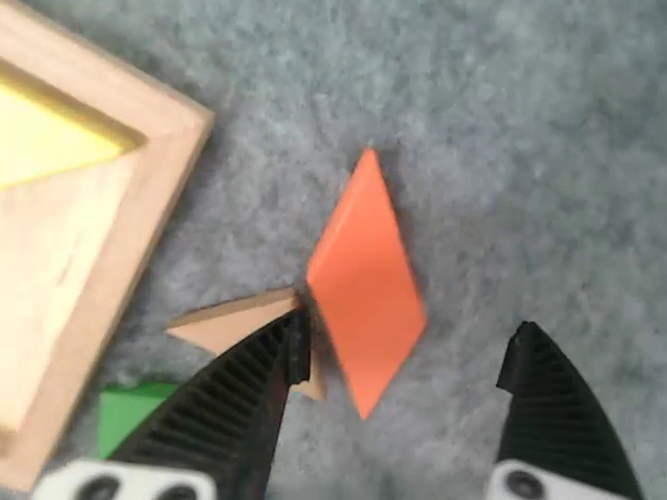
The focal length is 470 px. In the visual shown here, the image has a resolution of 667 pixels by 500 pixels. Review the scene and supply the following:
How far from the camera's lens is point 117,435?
0.465 feet

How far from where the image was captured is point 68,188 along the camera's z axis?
119mm

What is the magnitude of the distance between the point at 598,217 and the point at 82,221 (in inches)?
5.39

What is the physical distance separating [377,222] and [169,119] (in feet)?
0.182

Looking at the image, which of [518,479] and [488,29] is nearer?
[518,479]

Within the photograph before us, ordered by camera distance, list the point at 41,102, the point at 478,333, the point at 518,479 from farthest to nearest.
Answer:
the point at 478,333 > the point at 41,102 > the point at 518,479

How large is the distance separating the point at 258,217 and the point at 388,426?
3.14 inches

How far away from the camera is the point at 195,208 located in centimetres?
12.4

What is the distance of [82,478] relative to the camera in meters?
0.071

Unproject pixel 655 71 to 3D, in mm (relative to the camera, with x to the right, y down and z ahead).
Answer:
(81, -43, 117)

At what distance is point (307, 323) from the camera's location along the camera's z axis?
0.130m

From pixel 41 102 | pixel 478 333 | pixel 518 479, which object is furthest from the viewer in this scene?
pixel 478 333

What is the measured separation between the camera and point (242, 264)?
0.129m

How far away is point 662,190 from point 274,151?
104mm

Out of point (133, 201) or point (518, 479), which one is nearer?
point (518, 479)

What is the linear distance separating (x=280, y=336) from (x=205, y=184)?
0.043m

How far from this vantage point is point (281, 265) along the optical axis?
0.130m

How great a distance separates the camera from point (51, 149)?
11.0cm

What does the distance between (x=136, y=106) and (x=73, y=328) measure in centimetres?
6.4

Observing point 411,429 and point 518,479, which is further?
point 411,429

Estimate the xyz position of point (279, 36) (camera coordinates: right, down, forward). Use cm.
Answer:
(-1.1, -4.8, 11.0)

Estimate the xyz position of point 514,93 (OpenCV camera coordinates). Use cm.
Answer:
(4.6, -3.7, 11.7)

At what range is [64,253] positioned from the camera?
0.125 metres
